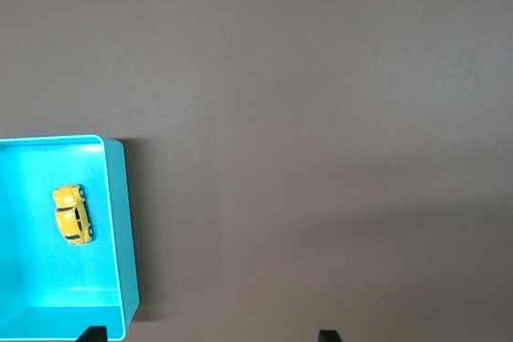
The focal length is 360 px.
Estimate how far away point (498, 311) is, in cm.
62.3
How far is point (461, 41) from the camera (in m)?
0.54
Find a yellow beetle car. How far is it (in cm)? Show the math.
Location: (74, 225)
Edges: (65, 186), (79, 244)
Span in pixels = sqrt((79 - 65)**2 + (244 - 186)**2) = 60 px
Real span ~ 10.2 cm
Distance from the camera = focal length * real span / span in pixels = 360 * 10.2 / 60 = 61.2 cm
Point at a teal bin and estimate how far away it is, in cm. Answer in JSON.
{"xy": [41, 287], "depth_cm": 66.5}
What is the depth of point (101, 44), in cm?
56.7
